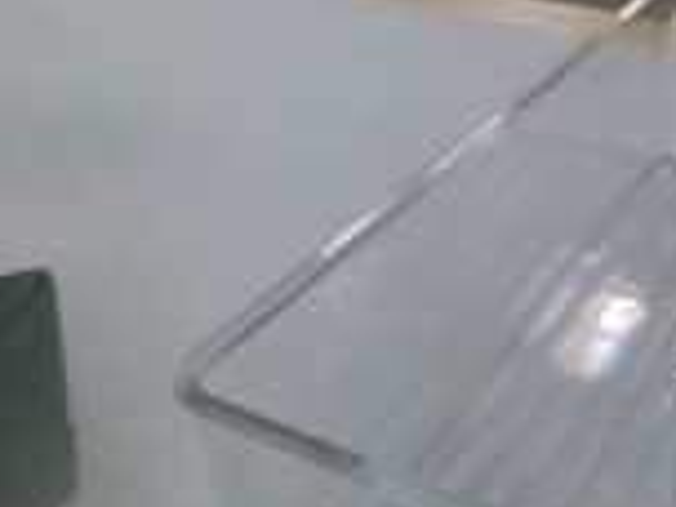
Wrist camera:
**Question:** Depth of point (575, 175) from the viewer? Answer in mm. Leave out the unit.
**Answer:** 279

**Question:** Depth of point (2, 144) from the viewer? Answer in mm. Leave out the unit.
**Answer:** 406

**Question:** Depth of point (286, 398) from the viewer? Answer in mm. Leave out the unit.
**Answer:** 178

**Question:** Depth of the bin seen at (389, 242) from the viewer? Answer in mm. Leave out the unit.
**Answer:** 194

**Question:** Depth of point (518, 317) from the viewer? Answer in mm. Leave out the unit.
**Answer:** 271

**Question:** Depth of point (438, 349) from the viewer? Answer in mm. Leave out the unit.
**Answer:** 229

